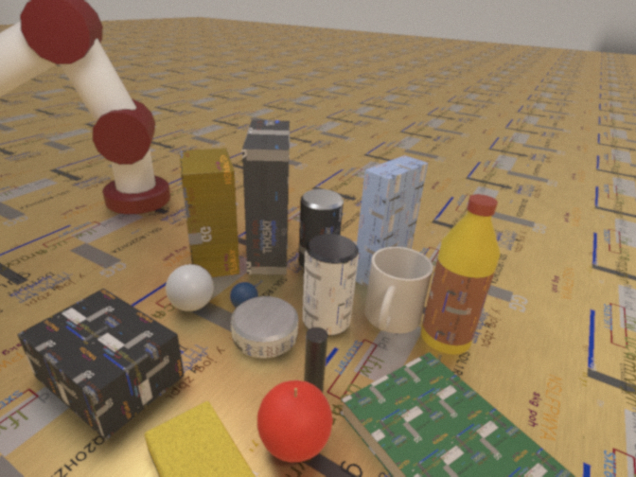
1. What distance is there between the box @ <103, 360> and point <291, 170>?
0.717 metres
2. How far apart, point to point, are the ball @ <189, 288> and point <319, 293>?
0.172 metres
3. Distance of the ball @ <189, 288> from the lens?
0.549 metres
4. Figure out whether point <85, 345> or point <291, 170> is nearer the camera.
point <85, 345>
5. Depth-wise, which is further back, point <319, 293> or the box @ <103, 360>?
point <319, 293>
